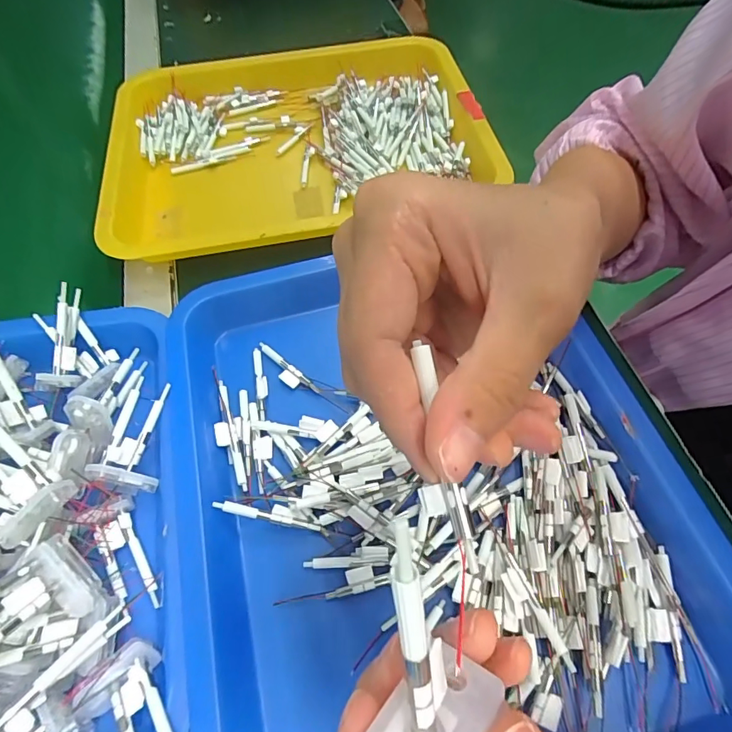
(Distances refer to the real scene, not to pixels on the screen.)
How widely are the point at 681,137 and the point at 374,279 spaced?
19.9 centimetres

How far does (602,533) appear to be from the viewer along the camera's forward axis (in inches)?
9.75

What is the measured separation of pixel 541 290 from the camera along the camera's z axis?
0.12 metres

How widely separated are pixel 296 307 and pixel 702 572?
11.26 inches

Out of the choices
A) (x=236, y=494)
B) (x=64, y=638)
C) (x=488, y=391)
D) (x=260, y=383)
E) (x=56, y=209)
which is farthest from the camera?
(x=56, y=209)

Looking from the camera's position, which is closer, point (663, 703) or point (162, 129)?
point (663, 703)

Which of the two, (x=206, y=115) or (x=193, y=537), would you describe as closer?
(x=193, y=537)

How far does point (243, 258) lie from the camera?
387 mm

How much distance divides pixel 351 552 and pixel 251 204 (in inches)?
11.83

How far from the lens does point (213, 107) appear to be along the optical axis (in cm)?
46.4

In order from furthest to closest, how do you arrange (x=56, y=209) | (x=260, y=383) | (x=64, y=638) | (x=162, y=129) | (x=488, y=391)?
(x=56, y=209), (x=162, y=129), (x=260, y=383), (x=64, y=638), (x=488, y=391)

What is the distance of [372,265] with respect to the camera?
4.70 inches

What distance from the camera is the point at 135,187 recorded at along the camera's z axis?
410 millimetres

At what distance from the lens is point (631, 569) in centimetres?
23.4

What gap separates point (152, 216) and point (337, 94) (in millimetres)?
217

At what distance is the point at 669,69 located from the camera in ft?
0.76

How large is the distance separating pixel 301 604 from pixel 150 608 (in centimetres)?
8.0

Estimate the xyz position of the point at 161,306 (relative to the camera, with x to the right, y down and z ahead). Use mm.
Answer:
(-160, -46, 362)

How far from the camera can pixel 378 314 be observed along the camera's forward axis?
11.7 cm

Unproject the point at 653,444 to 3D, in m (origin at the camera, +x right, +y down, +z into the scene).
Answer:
(0.159, 0.043, 0.257)

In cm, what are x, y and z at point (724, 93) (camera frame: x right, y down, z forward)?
(15.9, -12.1, 20.6)

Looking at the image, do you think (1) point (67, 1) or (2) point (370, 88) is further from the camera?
(1) point (67, 1)

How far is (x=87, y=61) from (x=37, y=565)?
1.08m
